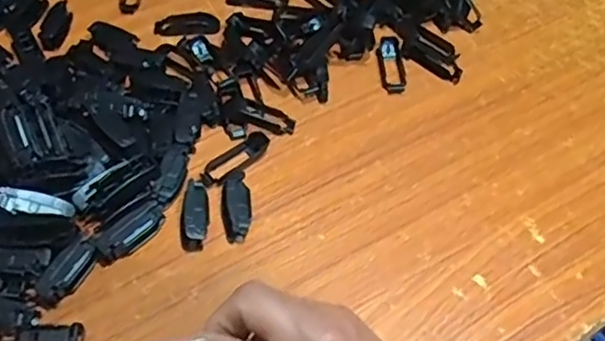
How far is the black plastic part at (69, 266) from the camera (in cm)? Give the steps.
Edge pixels: (90, 243), (43, 300)
True size ≈ 4.7 cm
Size in the image = √((90 - 43)² + (300 - 243)²) = 74 px
Focal length ≈ 610 px
Distance from the camera = focal length · true size / size in the image = 610 · 4.7 / 74 = 38.7 cm
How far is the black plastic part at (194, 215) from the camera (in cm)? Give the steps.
Edge pixels: (194, 179), (193, 251)
True size ≈ 5.0 cm
Size in the image = √((194 - 193)² + (251 - 179)²) = 72 px
Distance from the camera = focal length · true size / size in the image = 610 · 5.0 / 72 = 42.4 cm
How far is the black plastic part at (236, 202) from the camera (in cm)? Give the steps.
Edge pixels: (234, 170), (239, 243)
True size ≈ 5.0 cm
Size in the image = √((239 - 234)² + (243 - 170)²) = 73 px
Distance from the camera = focal length · true size / size in the image = 610 · 5.0 / 73 = 41.8 cm
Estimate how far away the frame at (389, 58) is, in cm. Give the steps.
Edge pixels: (385, 36), (396, 94)
True size ≈ 4.9 cm
Size in the image = √((396 - 385)² + (94 - 36)²) = 59 px
Distance from the camera = focal length · true size / size in the image = 610 · 4.9 / 59 = 50.7 cm
